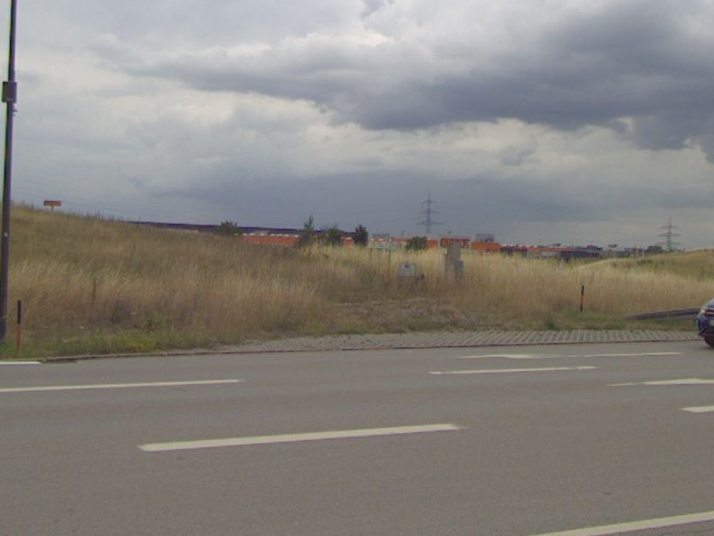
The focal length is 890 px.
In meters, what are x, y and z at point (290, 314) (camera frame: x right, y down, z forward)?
(-1.48, 0.98, 19.52)

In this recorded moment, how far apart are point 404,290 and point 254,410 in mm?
19092

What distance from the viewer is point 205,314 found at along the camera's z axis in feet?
61.3

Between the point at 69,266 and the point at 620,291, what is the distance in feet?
53.9

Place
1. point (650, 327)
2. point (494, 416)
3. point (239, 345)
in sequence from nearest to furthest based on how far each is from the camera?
point (494, 416) < point (239, 345) < point (650, 327)

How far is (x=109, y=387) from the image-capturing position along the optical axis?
9.89 meters

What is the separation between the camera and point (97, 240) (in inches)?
1172

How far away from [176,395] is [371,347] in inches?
245

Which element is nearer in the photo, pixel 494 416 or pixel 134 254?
pixel 494 416

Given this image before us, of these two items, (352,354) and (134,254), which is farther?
(134,254)

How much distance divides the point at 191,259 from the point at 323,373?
16947 millimetres

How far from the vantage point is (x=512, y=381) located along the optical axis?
11210 millimetres

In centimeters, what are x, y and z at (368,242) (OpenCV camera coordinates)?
(42, -109, 3895)

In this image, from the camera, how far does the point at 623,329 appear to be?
67.7 feet

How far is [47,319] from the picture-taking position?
17.5m

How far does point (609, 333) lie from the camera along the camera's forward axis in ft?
64.9

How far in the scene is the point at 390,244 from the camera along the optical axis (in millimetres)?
34142

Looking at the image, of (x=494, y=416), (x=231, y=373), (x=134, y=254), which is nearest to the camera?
(x=494, y=416)

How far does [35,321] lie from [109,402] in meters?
9.46

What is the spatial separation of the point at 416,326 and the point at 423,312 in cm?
190

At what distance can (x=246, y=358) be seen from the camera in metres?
13.1

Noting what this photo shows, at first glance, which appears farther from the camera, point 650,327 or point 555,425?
point 650,327

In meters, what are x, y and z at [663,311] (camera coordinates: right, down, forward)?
(8.05, 1.08, 24.41)
